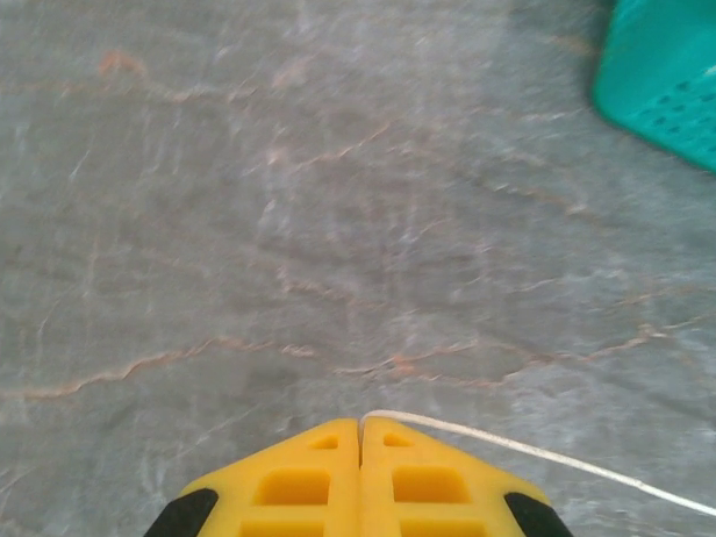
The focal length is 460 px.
Depth to the spot at pixel <713, 26>, please. Round it. Tell me briefly. Depth: 17 cm.
Has the spot at pixel <362, 500> got more than 2.5 cm of space between it and the camera? True or false? true
Which is the closer of the two, the spot at pixel <212, 355> or the spot at pixel <701, 172>? Tell me briefly. The spot at pixel <212, 355>, it seems.
The spot at pixel <43, 191> further away than the spot at pixel <618, 155>? True or false? false
Tell me the distance from the camera to the spot at pixel <85, 448>. Round it. Answer in a sentence. It's about 16 cm away.
What distance is there between the spot at pixel <713, 26> and the spot at pixel <85, 448>? Round it. Tell me briefly. Around 27 cm.
What's the straight distance from the spot at pixel <701, 172> over to the spot at pixel <362, 500>? Round it. Answer in a sentence. It's about 28 cm.
The spot at pixel <43, 191> from the spot at pixel <212, 355>, distance? Round it. Tell me briefly. 9 cm
